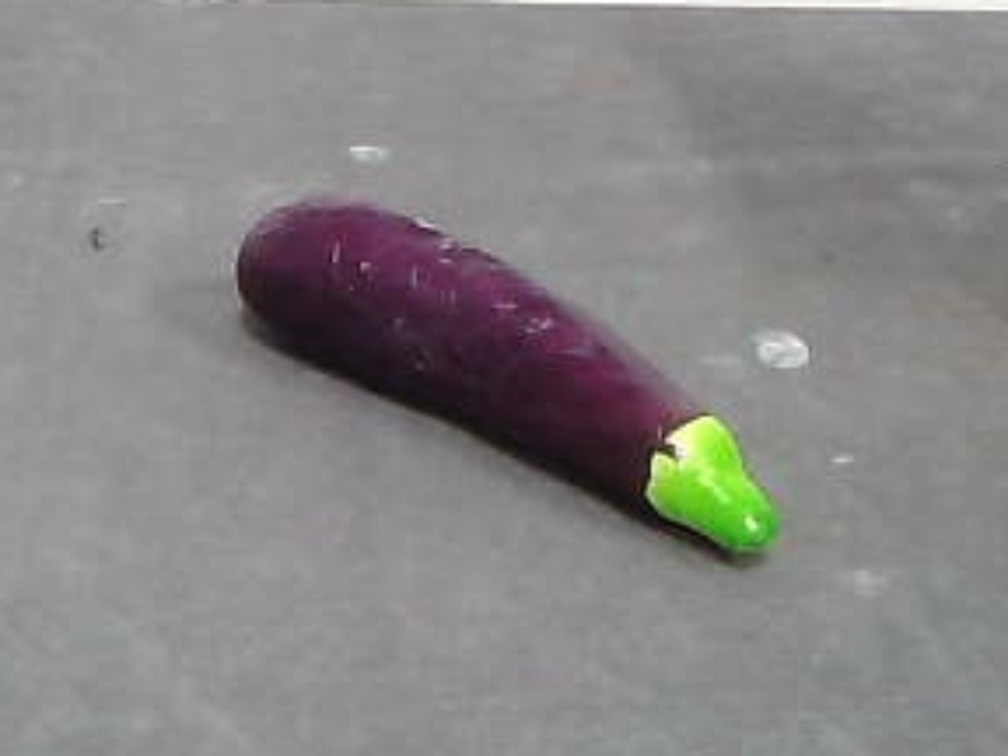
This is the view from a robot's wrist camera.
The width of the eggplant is 3.9 centimetres.
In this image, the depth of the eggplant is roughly 39.0 centimetres.
